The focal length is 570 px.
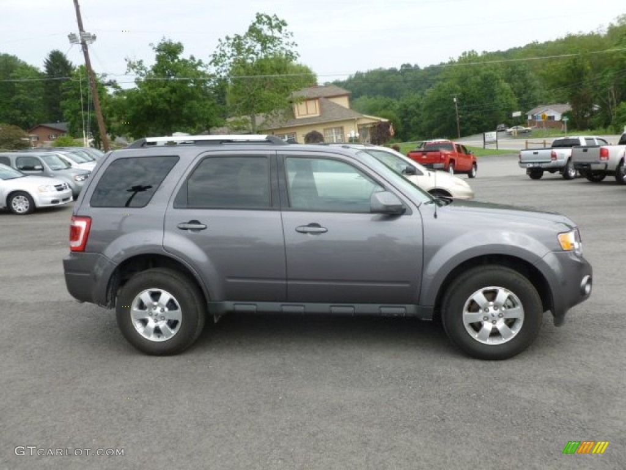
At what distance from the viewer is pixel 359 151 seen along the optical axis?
5105 mm

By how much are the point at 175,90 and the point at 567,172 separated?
76.8 feet

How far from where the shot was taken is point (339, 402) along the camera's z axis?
13.1 ft

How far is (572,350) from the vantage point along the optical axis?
4.80 meters

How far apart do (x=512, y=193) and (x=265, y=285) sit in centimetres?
1413

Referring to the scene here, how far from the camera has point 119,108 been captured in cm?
3606

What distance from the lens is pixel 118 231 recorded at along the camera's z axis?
4.97 metres

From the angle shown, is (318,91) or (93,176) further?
(318,91)

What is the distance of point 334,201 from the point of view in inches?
190

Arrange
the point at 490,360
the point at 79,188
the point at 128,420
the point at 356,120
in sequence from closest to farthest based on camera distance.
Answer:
the point at 128,420 → the point at 490,360 → the point at 79,188 → the point at 356,120

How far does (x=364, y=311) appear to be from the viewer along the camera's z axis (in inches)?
188

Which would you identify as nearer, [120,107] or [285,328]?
[285,328]

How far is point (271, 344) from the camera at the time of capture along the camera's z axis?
17.1 feet

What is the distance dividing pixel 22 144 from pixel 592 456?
54.0 metres

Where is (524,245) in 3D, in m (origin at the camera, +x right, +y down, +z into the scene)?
(1.67, 0.08, 4.55)

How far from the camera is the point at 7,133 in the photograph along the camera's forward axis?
47531mm

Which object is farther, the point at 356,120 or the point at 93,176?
the point at 356,120

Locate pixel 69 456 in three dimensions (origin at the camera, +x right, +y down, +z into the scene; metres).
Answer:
(-1.47, 1.33, 3.45)

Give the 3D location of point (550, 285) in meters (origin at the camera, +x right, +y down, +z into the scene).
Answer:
(1.88, 0.40, 4.55)

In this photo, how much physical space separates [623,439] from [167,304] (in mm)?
3485

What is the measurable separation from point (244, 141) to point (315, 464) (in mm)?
2918

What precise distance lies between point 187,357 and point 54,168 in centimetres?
1631

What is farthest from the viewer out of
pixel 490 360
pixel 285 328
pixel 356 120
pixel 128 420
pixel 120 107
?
pixel 356 120
